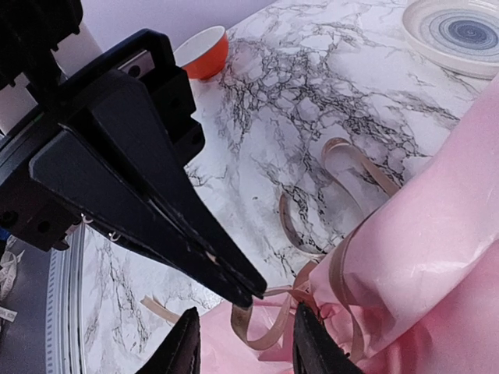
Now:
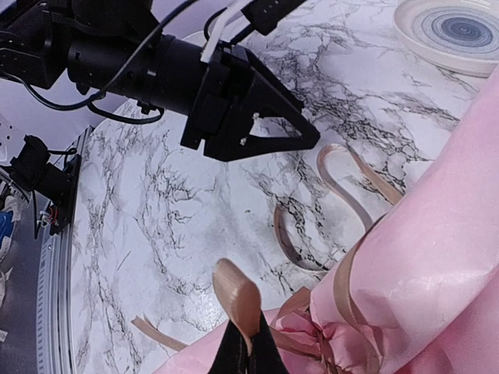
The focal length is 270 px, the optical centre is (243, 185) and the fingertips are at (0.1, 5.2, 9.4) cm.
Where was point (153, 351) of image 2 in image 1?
[160, 328]
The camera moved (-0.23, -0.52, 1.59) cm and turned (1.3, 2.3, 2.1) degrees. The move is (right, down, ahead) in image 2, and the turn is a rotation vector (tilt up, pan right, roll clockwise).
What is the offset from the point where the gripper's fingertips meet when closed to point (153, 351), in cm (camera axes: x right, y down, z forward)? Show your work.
Match in image 1: (160, 328)
Lens distortion: too large to triangulate
Estimated depth ≈ 20.0 cm
Right of the camera ≈ -8.0 cm
Down from the camera ≈ 14.9 cm
Offset = (right, down, depth) − fingertips = (-8.0, 14.9, 20.0) − (0.1, 5.2, 9.4) = (-8.1, 9.7, 10.6) cm
Between the fingers? no
